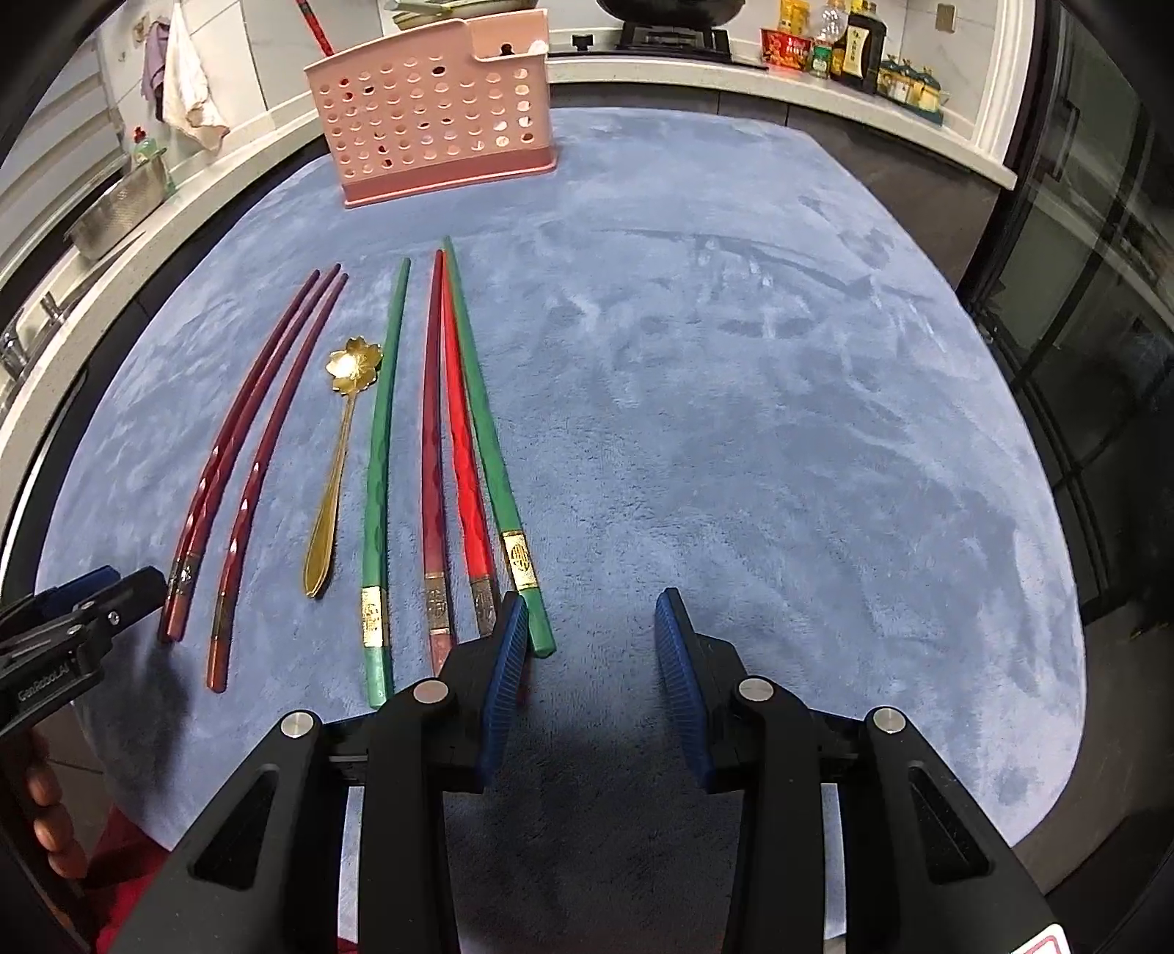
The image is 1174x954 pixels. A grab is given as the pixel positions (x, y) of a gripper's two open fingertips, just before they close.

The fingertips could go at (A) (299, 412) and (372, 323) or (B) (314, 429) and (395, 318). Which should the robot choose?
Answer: B

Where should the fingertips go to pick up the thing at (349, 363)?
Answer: [[331, 407], [379, 335]]

